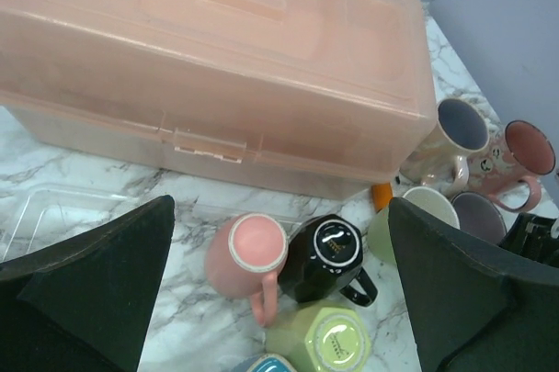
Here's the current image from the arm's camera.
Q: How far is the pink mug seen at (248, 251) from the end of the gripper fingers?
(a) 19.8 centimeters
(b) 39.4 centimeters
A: (a)
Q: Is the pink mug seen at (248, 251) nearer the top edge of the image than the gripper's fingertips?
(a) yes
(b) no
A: (b)
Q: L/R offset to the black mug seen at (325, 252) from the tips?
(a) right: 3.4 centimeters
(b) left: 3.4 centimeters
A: (a)
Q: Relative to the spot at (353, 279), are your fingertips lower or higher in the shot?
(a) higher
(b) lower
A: (a)
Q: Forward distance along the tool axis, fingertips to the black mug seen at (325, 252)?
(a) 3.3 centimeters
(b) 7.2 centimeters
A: (b)
